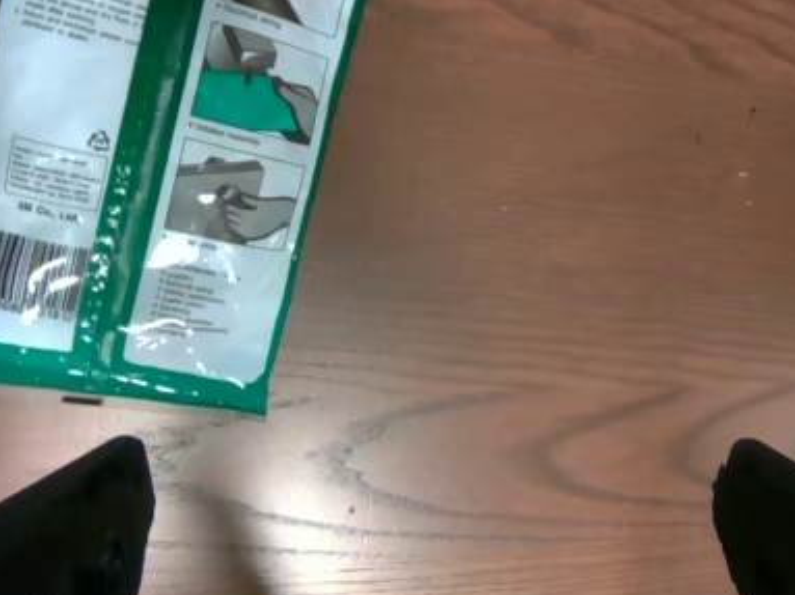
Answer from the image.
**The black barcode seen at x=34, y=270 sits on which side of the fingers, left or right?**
Left

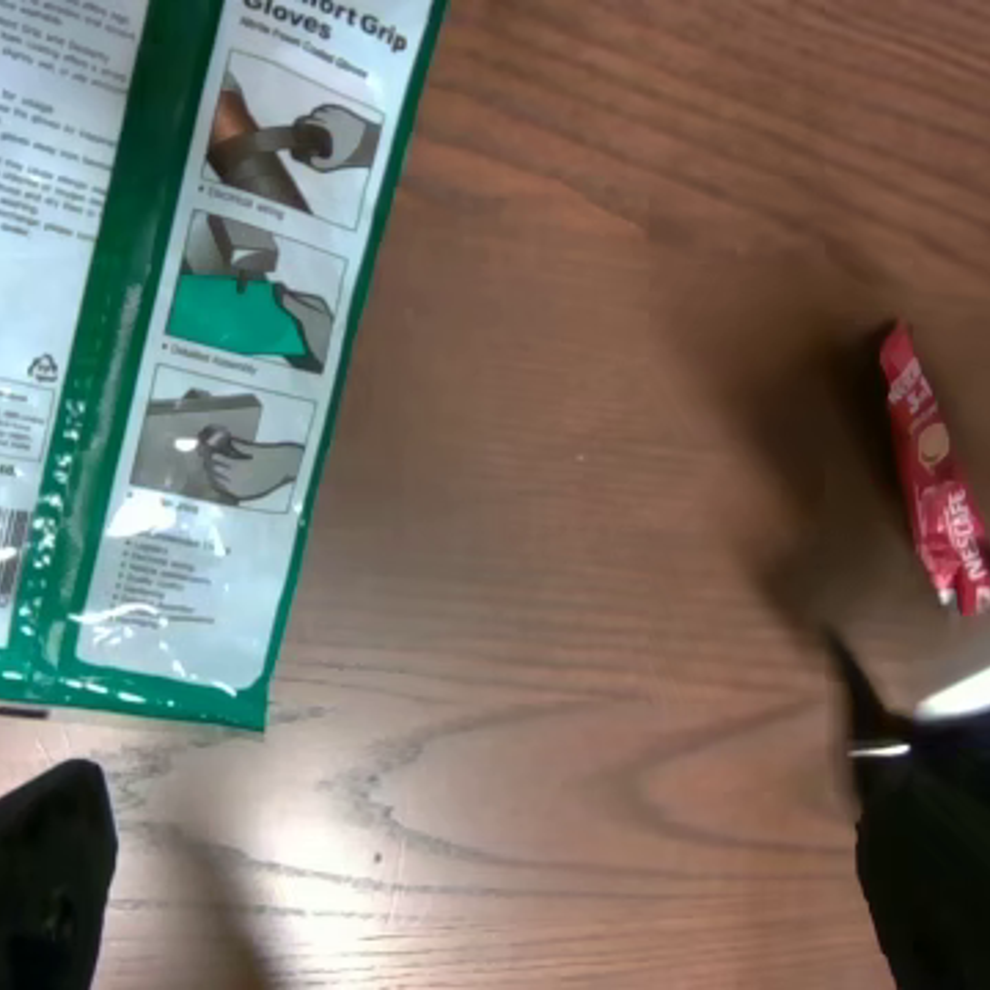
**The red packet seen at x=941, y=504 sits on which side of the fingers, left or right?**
Right

